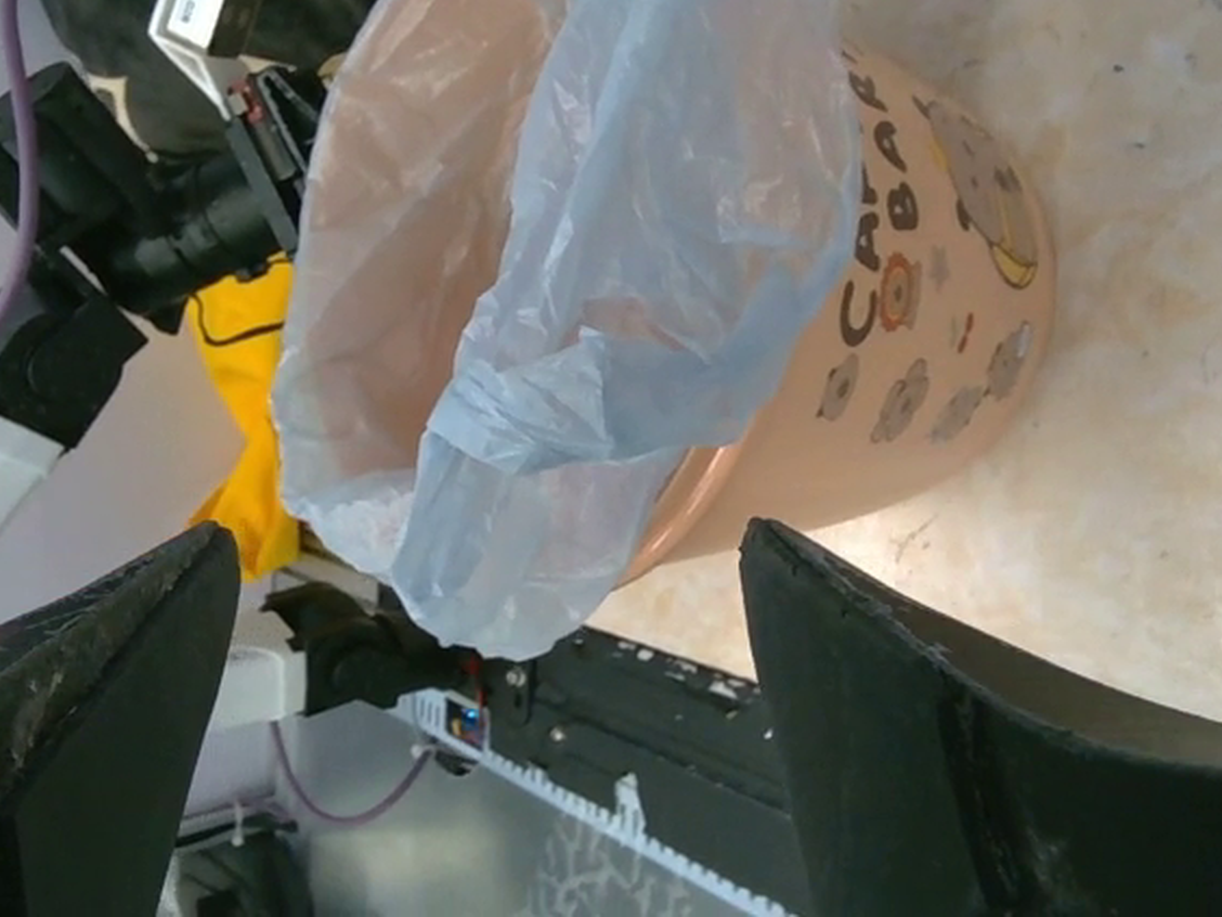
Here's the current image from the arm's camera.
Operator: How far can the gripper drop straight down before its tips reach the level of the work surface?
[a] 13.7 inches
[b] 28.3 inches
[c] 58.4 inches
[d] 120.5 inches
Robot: a
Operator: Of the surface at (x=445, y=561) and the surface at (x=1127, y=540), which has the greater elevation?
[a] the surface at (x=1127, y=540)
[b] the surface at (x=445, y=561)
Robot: b
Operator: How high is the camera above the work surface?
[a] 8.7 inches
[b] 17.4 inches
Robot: b
